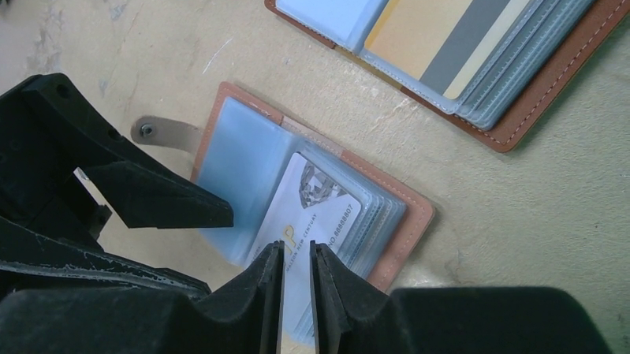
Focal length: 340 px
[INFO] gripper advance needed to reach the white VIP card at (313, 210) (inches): 1.1
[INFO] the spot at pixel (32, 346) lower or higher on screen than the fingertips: lower
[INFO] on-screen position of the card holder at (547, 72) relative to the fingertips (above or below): above
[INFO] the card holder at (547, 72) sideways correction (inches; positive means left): -3.8
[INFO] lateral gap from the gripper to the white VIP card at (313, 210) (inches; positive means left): -0.3
